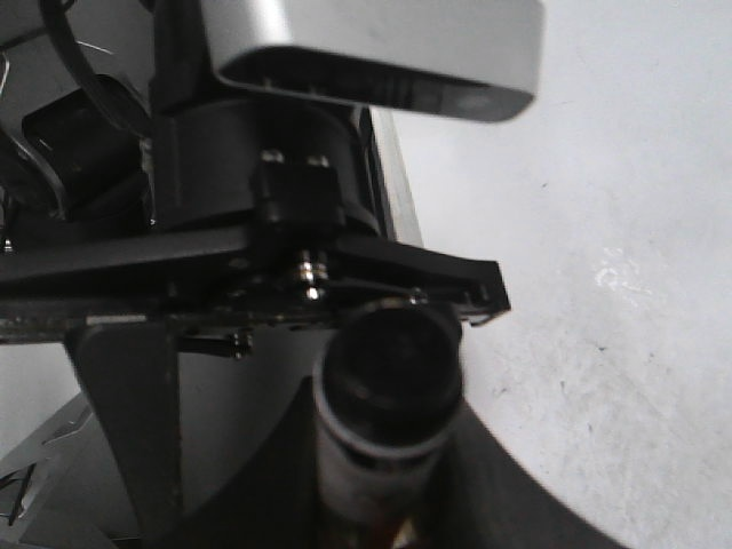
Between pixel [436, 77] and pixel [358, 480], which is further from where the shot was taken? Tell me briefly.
Pixel [436, 77].
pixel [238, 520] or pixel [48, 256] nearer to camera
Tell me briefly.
Pixel [238, 520], I think.
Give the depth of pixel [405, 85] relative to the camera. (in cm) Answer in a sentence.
Its depth is about 11.0 cm.
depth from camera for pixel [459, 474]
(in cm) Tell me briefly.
Estimated at 7.3 cm.
